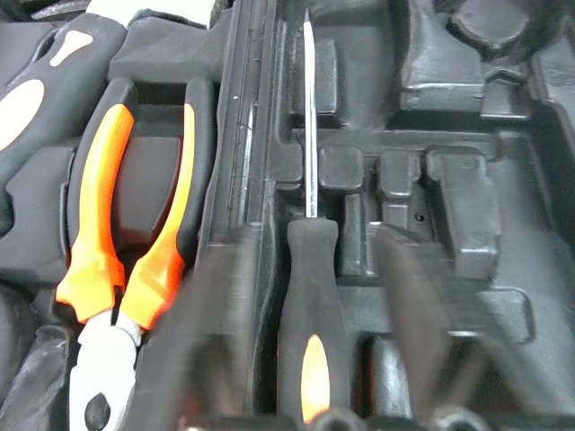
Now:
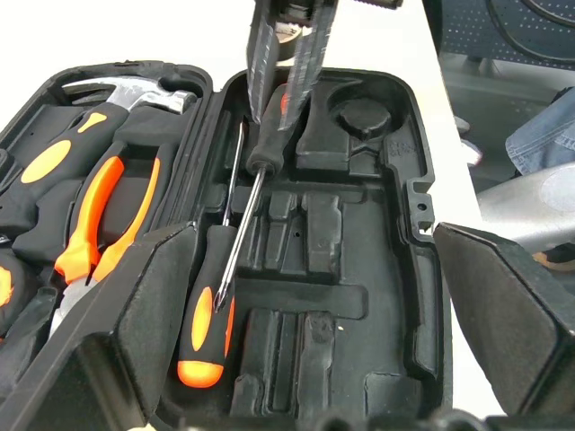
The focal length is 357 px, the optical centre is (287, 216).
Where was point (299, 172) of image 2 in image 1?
[401, 116]
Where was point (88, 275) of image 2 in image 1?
[113, 308]
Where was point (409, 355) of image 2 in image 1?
out of view
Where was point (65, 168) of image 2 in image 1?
[41, 127]
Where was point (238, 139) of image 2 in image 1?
[304, 66]
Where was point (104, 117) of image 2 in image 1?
[89, 38]
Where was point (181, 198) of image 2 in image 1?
[238, 171]
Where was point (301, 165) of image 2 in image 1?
[409, 106]
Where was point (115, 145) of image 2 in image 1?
[115, 86]
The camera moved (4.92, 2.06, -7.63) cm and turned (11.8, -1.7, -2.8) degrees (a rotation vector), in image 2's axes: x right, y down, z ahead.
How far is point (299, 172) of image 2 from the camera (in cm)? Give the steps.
Same point in image 1: (401, 116)
Lens distortion: small
With the camera's turn undone = (401, 116) rotated by (-11.8, 1.7, 2.8) degrees = (412, 197)
Disparity in x = 412 - 299 = 113 px
Pixels from centre = 412 - 287 = 125 px
Depth = (focal length * move right - pixels from centre * move ahead) / disparity = (357 * 4.92 - 125 * (-7.63)) / 113 = (1756.44 - (-953.75)) / 113 = 2710.19 / 113 = 24.0 cm
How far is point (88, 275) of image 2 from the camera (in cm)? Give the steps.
Same point in image 1: (113, 308)
Lens distortion: small
With the camera's turn undone = (113, 308) rotated by (-11.8, 1.7, 2.8) degrees = (107, 381)
Disparity in y = 381 - 275 = 106 px
Pixels from centre = 381 - 216 = 165 px
Depth = (focal length * move down - pixels from centre * move ahead) / disparity = (357 * 2.06 - 165 * (-7.63)) / 106 = (735.42 - (-1258.95)) / 106 = 1994.37 / 106 = 18.8 cm
